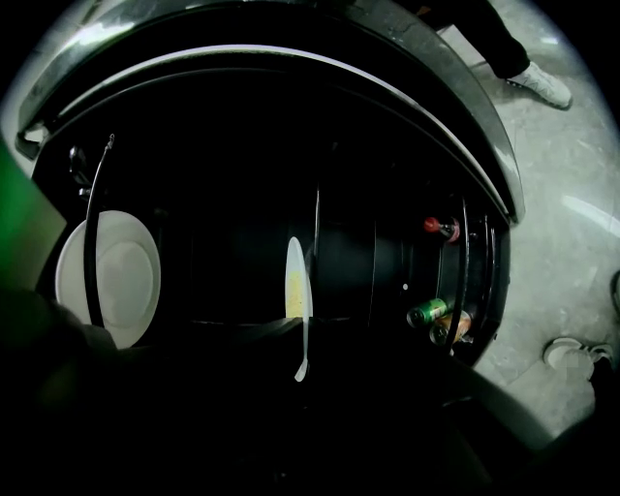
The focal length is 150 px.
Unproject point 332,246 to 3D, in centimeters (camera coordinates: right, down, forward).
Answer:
(6.3, -0.1, 39.0)

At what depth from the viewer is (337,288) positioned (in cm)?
39.5

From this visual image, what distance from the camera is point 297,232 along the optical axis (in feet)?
1.174

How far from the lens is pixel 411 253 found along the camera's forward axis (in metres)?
0.449

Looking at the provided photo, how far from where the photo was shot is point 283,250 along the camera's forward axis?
1.154 ft

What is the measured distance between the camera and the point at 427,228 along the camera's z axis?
245mm

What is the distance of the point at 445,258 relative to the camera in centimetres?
34.1

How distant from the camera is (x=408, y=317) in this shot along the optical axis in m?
0.322

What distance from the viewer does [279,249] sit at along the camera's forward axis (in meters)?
0.349

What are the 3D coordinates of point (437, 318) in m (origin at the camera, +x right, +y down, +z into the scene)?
(0.323, 0.180, 0.278)

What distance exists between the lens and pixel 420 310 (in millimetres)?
296

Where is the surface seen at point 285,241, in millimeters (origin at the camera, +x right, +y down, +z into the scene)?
(-58, -13, 352)
